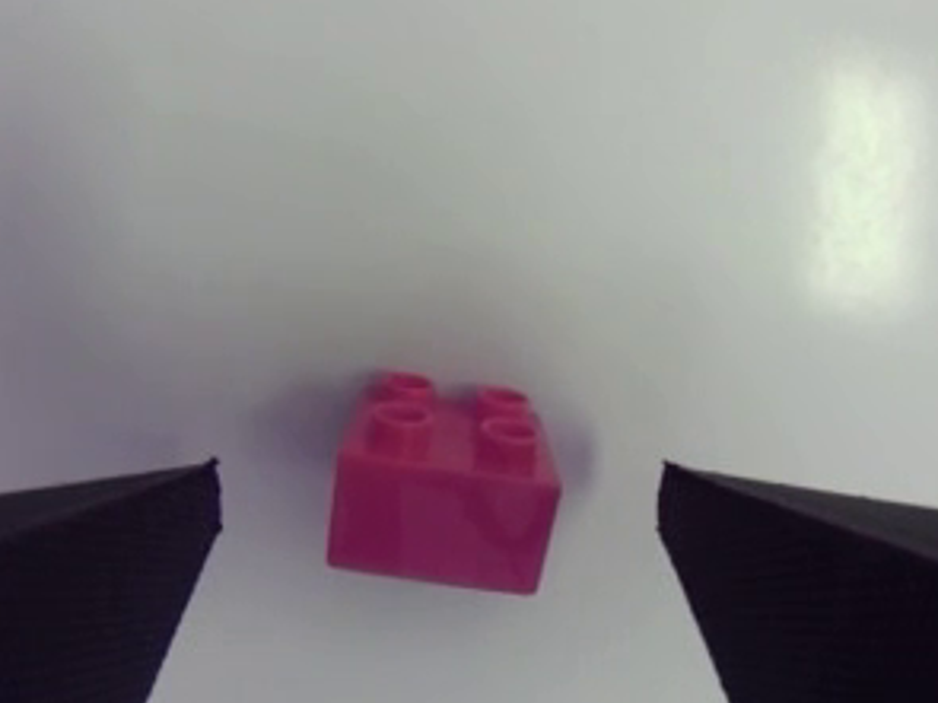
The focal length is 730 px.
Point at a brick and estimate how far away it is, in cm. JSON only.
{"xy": [456, 481], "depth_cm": 9.2}
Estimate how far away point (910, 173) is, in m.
0.12
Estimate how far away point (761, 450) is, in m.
0.13
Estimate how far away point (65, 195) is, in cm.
12.4
